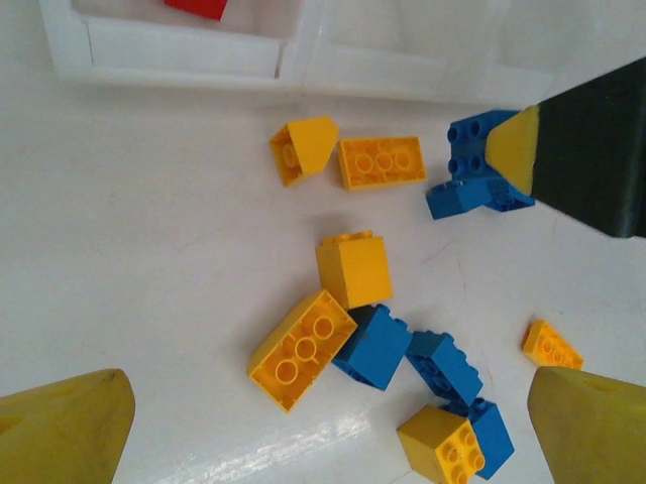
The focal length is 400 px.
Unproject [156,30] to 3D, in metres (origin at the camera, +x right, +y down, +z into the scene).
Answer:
(-0.077, -0.097, 0.182)

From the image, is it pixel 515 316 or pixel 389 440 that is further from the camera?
pixel 515 316

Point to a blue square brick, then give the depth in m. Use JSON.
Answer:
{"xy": [375, 346], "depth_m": 0.231}

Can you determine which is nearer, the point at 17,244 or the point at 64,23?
the point at 64,23

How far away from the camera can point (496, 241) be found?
33.3cm

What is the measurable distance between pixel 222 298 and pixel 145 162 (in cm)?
8.6

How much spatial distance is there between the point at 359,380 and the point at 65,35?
0.773ft

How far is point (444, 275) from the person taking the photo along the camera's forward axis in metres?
0.303

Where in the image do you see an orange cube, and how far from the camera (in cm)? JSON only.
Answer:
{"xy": [353, 267], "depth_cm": 23.1}

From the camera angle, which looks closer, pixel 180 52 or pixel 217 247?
pixel 180 52

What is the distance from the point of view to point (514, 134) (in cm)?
15.7

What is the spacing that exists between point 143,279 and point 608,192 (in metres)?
0.209

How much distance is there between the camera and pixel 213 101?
9.30 inches

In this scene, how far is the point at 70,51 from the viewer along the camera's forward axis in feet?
0.558

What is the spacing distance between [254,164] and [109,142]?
0.261 feet

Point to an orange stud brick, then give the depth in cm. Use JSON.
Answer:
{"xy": [439, 444], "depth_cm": 23.7}

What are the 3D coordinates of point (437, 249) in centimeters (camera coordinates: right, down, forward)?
(8.7, 0.6, 30.2)

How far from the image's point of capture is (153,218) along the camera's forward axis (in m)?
0.214

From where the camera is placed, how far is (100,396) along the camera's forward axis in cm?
8.2

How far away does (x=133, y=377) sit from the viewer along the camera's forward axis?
201 millimetres
